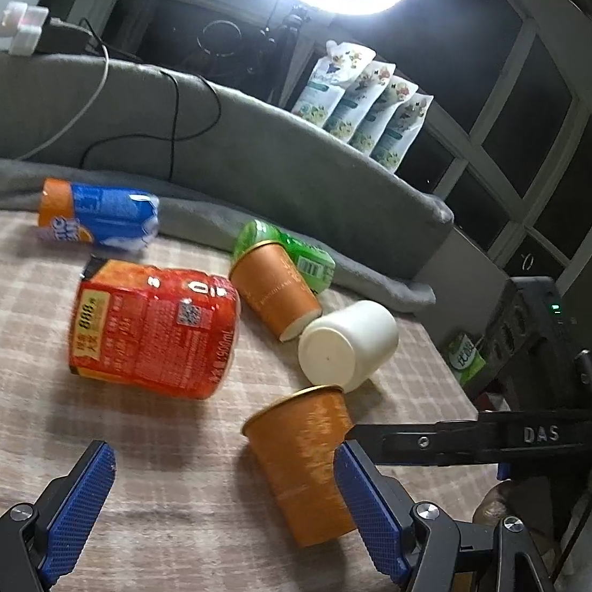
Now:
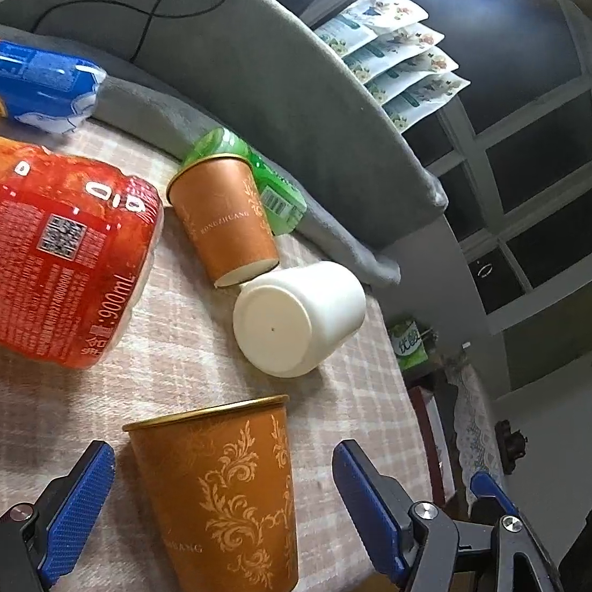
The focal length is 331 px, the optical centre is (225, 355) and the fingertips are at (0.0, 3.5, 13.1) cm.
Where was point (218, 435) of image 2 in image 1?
[301, 409]
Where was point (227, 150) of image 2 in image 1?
[263, 238]
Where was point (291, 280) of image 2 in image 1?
[333, 320]
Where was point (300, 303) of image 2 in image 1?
[343, 335]
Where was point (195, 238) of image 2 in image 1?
[258, 309]
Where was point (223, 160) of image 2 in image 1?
[262, 247]
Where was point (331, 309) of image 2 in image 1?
[363, 334]
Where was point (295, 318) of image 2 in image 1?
[341, 347]
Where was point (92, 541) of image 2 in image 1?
[223, 513]
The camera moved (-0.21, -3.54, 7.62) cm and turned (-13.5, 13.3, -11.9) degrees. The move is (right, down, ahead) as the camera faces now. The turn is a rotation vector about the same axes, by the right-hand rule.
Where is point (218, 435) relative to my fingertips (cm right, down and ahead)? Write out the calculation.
In image 1: (301, 409)
Lens distortion: small
Without the rotation = (301, 409) rotated by (13.5, -13.3, 11.9) degrees = (218, 336)
Disparity in y = 336 - 435 = -99 px
Pixels from centre = 336 - 355 = -19 px
Depth = (focal length · move down - pixels from centre · move ahead) / disparity = (331 · (-3.54) - (-19) · 7.62) / (-99) = (-1171.74 - (-144.78)) / (-99) = -1026.96 / (-99) = 10.4 cm
Right of the camera = (x - centre x) · depth / focal length = (218 - 225) · 10.4 / 331 = -0.2 cm
Down from the camera = (y - centre y) · depth / focal length = (435 - 355) · 10.4 / 331 = 2.5 cm
Offset = (right, down, depth) - fingertips = (-0.2, 2.5, 10.4) - (0.0, 3.5, 13.1) = (-0.2, -1.0, -2.7) cm
Between the fingers? maybe
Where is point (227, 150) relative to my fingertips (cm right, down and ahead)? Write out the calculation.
In image 1: (263, 238)
Lens distortion: too large to triangulate
Estimated depth ≈ 23.3 cm
Right of the camera ≈ 0.2 cm
Down from the camera ≈ -16.8 cm
Offset = (right, down, depth) - fingertips = (0.2, -16.8, 23.3) - (0.0, 3.5, 13.1) = (0.2, -20.3, 10.2) cm
Between the fingers? no
